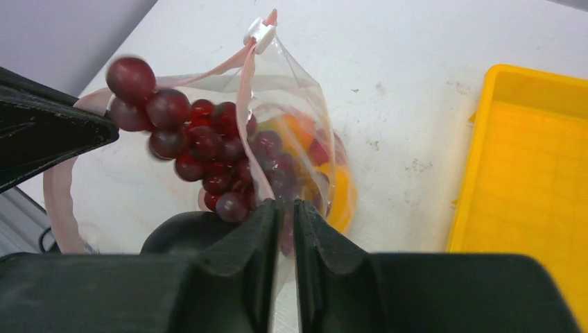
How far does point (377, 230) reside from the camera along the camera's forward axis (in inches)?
15.93

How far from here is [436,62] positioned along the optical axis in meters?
0.47

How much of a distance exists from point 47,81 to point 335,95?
1.643 ft

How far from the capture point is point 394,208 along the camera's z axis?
41.0 cm

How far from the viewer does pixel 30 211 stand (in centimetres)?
49.6

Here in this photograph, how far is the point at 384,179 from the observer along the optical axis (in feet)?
1.39

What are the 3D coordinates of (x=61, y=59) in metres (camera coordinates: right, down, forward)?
(-0.405, -0.188, 0.523)

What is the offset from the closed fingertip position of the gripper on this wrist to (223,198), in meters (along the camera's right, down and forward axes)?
(-0.038, 0.002, 0.034)

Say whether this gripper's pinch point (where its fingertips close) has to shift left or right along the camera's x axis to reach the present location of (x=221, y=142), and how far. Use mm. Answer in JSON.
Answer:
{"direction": "left", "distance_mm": 36}

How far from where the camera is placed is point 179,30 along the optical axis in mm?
570

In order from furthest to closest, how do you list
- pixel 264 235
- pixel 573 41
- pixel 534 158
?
pixel 573 41, pixel 534 158, pixel 264 235

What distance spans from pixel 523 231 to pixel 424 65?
0.27 meters

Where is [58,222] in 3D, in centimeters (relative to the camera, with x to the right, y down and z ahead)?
(-13.3, 3.2, 16.9)

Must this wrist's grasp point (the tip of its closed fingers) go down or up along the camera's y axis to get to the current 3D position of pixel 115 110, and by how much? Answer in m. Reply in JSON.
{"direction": "up", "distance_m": 0.046}

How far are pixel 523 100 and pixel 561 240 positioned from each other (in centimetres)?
18.9

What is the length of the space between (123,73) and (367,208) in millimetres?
350

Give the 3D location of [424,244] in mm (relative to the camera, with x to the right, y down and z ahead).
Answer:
(172, 102, 391)

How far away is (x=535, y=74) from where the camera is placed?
37.7 centimetres

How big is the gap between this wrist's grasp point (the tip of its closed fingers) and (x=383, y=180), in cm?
30.5

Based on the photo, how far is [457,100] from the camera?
1.456 feet

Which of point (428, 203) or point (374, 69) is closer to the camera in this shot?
point (428, 203)

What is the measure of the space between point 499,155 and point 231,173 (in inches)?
15.53

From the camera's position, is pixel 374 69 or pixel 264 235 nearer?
pixel 264 235

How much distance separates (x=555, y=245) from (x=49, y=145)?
50.6 centimetres

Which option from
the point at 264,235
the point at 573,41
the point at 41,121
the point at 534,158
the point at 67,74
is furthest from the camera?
the point at 67,74

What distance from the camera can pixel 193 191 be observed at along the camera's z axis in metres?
0.46
